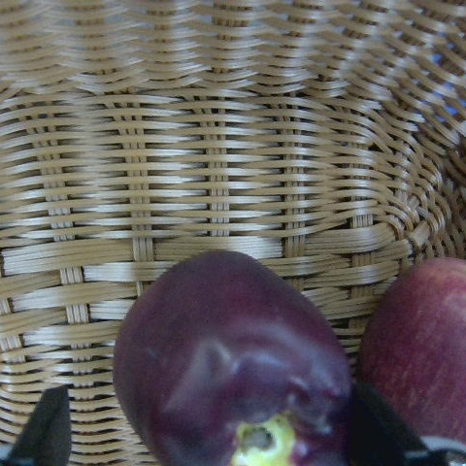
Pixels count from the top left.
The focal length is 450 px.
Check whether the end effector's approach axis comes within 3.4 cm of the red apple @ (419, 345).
No.
